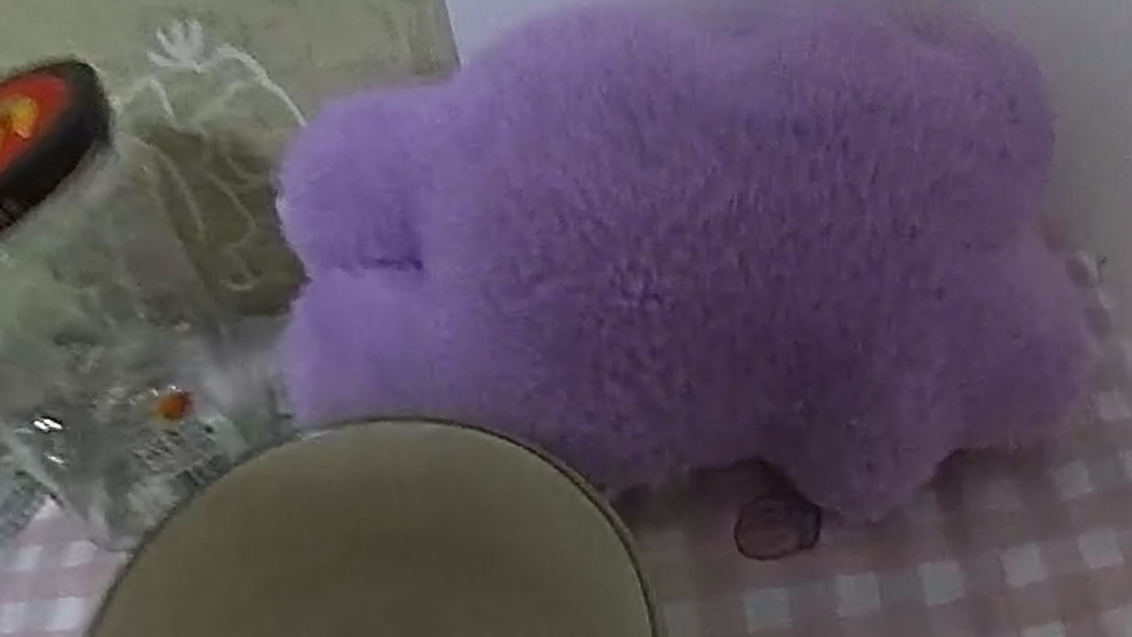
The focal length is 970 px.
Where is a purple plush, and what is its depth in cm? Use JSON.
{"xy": [648, 248], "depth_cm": 22.0}
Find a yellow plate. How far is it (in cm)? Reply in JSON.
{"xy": [440, 559], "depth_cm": 21.4}
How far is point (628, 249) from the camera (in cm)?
22.1
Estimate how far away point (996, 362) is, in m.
0.23
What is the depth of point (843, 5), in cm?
24.8
